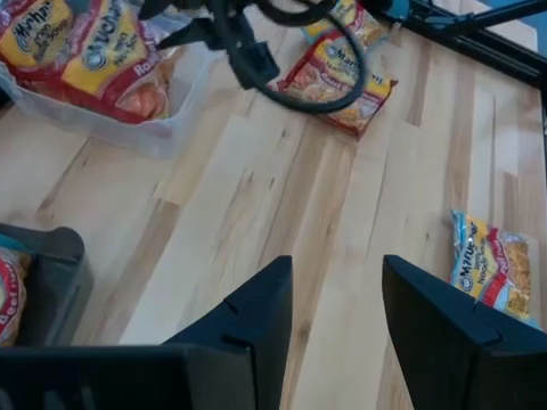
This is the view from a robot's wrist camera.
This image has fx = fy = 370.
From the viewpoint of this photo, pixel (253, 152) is forty-eight centimetres away.
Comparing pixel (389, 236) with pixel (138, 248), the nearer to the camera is pixel (138, 248).
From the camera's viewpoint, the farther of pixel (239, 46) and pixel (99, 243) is pixel (99, 243).
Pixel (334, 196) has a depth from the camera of forty-seven centimetres.
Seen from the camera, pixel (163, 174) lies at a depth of forty-four centimetres.
